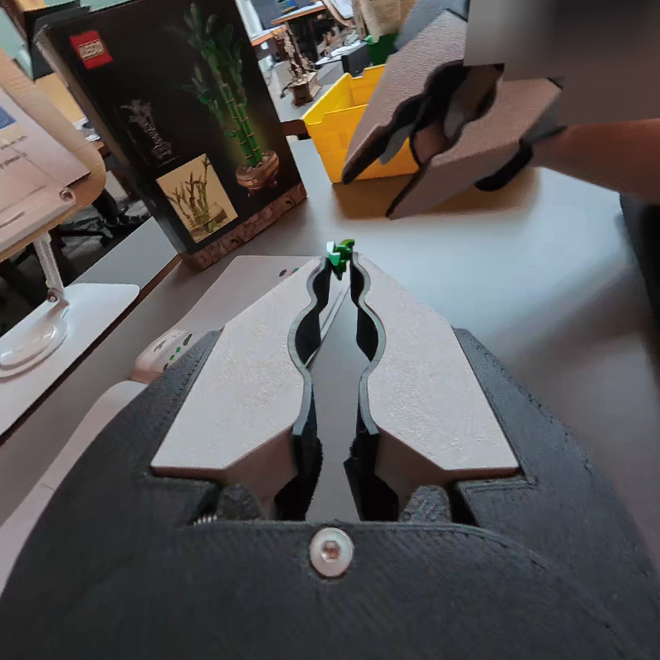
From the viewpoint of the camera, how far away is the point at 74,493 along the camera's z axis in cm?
6.6

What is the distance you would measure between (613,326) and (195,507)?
29.5 centimetres

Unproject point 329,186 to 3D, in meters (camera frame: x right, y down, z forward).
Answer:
(0.000, -0.222, 0.545)

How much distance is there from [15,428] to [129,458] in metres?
0.401

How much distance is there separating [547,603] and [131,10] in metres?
0.478

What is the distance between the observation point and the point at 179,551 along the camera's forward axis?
0.055 meters

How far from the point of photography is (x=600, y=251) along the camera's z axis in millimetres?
306

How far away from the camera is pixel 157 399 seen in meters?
0.080

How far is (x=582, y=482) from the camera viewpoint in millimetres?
63

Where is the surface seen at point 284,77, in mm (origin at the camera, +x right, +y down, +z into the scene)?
(-485, -2719, 3738)

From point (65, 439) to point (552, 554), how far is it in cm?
38.3

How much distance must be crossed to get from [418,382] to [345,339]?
0.786 ft

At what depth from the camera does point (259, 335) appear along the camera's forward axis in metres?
0.096

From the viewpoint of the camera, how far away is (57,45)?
0.996 feet

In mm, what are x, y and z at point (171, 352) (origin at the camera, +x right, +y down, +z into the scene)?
(-149, 18, 362)

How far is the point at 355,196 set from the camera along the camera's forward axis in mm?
500

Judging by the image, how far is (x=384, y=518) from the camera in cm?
22.1

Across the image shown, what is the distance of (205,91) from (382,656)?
0.478 m
